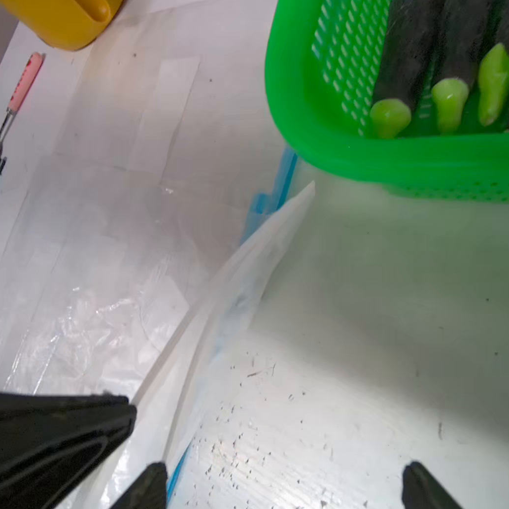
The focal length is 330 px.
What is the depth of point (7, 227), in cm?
40.9
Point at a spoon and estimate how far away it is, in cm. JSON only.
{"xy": [36, 61], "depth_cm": 45.5}
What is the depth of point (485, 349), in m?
0.184
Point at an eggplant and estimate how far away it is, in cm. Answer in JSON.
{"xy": [410, 32], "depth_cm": 20.8}
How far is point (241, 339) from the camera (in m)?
0.247
